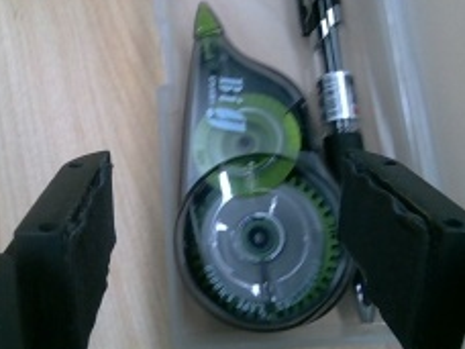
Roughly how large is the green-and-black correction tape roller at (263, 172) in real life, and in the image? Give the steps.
True span: about 6.8 cm
Edge pixels: (263, 66), (263, 329)
Apparent span = 329 - 66 = 263 px
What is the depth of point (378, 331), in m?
0.130
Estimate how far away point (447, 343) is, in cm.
7.2
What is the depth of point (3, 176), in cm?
14.7
